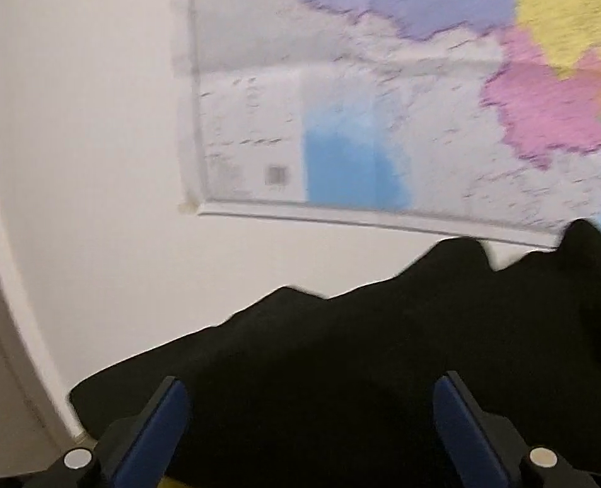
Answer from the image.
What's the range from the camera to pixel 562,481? approx. 5.5 centimeters
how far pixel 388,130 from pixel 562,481 approx. 32.0 centimeters
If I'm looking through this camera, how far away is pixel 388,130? approx. 33.6 centimeters
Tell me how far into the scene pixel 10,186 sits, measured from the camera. approx. 65.4 centimeters
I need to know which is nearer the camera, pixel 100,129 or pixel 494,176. pixel 494,176
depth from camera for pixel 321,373 approx. 17.8 centimeters
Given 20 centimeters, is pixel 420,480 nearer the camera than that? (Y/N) Y
